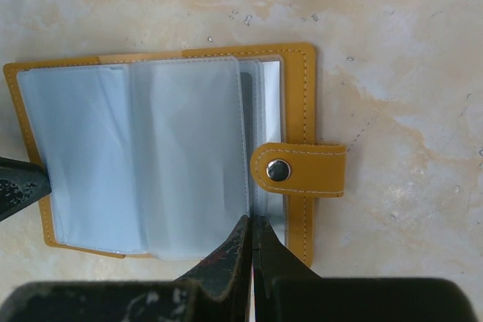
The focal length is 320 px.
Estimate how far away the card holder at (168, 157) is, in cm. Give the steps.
True size ≈ 10.2 cm
Edge pixels: (170, 53), (183, 257)
Apparent size = √((183 - 170)² + (257 - 53)²) = 204 px
Depth = focal length · true size / apparent size = 320 · 10.2 / 204 = 16.0 cm
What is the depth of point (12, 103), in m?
0.17
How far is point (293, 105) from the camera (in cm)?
13.8
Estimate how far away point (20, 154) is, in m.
0.18
